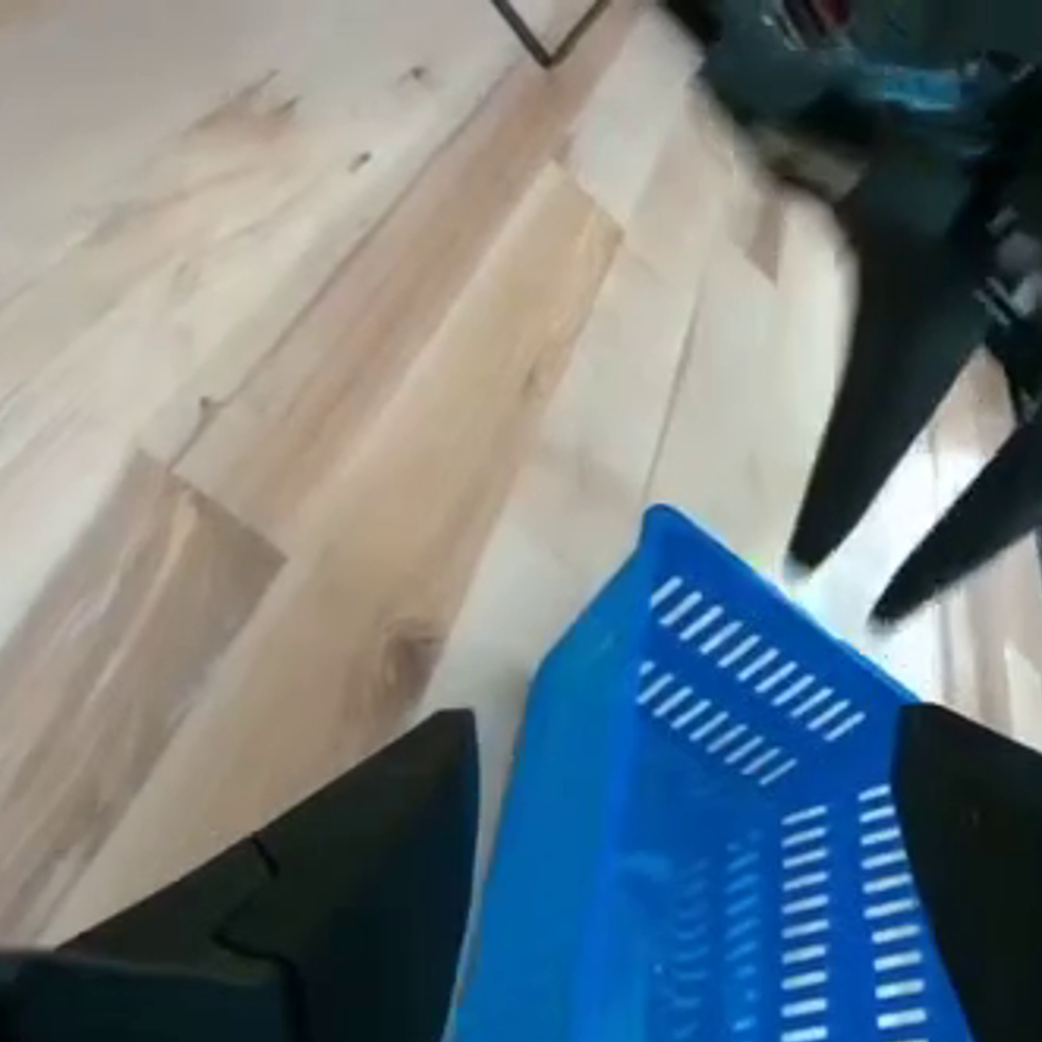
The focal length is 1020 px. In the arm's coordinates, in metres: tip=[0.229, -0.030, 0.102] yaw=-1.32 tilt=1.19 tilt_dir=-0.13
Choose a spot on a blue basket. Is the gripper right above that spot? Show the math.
Blue basket: at (713, 993)
Going straight down, the gripper lands at: (192, 1012)
Gap right in the image: about 0.122 m
Gap up in the image: about 0.025 m
Image right, in the arm's axes = (cos(yaw), sin(yaw)) = (cos(-1.32), sin(-1.32)) = (0.248, -0.969)
Image up, in the arm's axes = (-sin(yaw), cos(yaw)) = (0.969, 0.248)
Move = gap right * image right + gap up * image up = 0.122 * (0.248, -0.969) + 0.025 * (0.969, 0.248) = (0.054, -0.112) m
New position = tip + move = (0.229, -0.030) + (0.054, -0.112) = (0.283, -0.142) m
Distance to move = sqrt(0.054^2 + (-0.112)^2) = 0.124 m
Lined up (within 0.02 m)? 0.124 >= 0.02, so no
